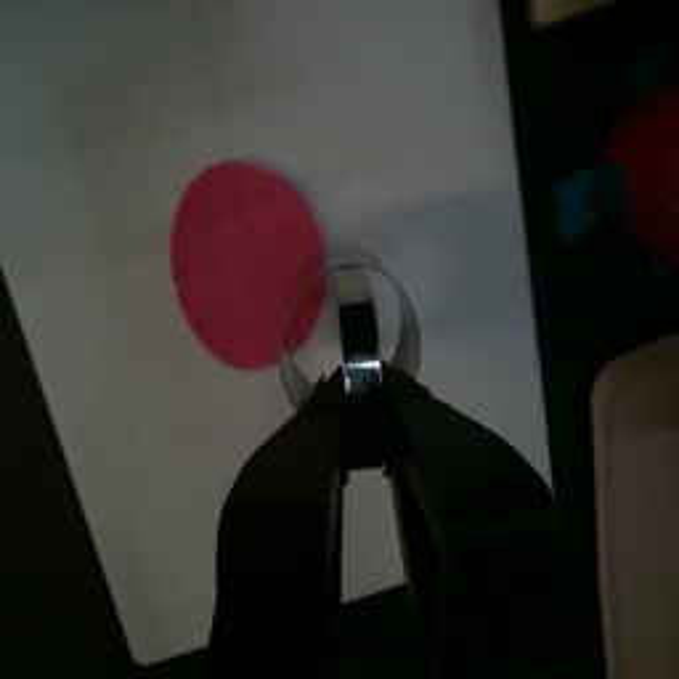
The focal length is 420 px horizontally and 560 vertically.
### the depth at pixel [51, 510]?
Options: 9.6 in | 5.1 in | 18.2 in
9.6 in

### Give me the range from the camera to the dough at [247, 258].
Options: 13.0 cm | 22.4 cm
22.4 cm

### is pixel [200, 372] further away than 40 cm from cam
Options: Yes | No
No

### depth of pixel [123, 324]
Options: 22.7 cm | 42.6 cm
22.7 cm

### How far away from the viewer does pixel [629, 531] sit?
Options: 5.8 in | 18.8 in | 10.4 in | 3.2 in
10.4 in

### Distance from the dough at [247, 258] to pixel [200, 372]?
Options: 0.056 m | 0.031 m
0.056 m

